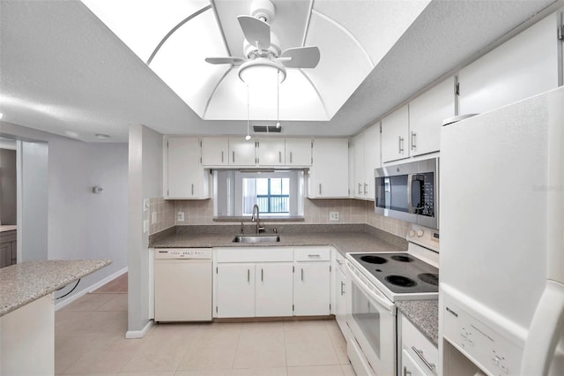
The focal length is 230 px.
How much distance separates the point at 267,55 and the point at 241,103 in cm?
98

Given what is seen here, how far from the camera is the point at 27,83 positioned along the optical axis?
1450 mm

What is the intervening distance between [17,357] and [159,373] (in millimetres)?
975

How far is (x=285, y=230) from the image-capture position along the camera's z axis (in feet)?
10.2

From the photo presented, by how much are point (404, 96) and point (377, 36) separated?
627 mm

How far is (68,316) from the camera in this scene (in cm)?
270

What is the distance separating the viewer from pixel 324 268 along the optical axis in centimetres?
255

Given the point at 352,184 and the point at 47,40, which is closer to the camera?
the point at 47,40

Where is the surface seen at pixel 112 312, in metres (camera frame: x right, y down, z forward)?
(-2.06, 1.51, 2.79)

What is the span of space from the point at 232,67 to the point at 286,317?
2.59m

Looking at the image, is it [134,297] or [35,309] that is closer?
[35,309]

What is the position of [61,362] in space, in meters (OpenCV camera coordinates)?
(-1.93, 1.53, 2.01)

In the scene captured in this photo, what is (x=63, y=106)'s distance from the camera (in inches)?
73.0

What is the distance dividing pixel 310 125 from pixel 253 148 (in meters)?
0.82

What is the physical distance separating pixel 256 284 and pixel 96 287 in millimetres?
2679

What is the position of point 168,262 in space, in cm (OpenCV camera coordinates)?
(-123, 81, 249)

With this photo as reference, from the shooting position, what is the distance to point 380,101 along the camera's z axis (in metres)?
1.75

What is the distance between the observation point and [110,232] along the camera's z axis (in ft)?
12.1

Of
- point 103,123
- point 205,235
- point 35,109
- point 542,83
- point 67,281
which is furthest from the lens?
point 205,235

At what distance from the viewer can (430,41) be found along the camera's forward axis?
41.9 inches

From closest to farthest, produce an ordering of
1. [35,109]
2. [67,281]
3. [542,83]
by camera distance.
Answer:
[542,83]
[67,281]
[35,109]

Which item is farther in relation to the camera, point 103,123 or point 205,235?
point 205,235

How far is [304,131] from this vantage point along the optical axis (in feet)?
8.71
